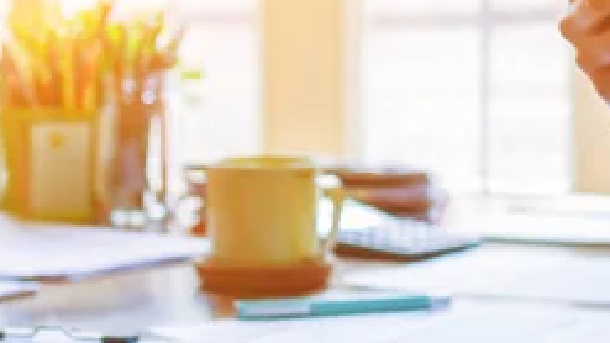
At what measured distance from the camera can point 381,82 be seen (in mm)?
2918

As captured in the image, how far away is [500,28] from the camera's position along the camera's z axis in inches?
111

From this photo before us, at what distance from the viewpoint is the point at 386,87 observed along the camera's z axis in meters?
2.91

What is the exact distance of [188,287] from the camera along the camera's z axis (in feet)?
4.38

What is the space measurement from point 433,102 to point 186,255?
56.6 inches

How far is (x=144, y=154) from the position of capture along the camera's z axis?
1.83 metres

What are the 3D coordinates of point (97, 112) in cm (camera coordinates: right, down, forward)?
(-24, -7, 178)

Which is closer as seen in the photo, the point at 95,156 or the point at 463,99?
the point at 95,156

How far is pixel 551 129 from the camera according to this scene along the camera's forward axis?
9.12 ft

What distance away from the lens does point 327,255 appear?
1358 millimetres

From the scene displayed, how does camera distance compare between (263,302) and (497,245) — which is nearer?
(263,302)

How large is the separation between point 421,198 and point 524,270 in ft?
1.38

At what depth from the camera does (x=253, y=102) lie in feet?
9.96

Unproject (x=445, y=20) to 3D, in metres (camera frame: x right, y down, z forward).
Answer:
(0.27, -0.29, 2.86)

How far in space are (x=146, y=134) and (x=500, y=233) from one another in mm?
443

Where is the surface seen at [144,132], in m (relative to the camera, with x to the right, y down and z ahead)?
(-0.19, -0.05, 1.82)

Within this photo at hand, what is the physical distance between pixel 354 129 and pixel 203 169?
5.18 feet

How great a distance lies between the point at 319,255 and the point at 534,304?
202 millimetres

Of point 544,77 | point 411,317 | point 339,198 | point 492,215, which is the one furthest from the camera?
point 544,77

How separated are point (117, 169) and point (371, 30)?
1.20 meters

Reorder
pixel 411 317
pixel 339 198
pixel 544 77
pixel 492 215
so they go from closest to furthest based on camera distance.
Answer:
pixel 411 317, pixel 339 198, pixel 492 215, pixel 544 77

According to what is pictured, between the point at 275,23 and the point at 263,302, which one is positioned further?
the point at 275,23

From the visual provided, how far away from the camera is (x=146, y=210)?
5.97 feet
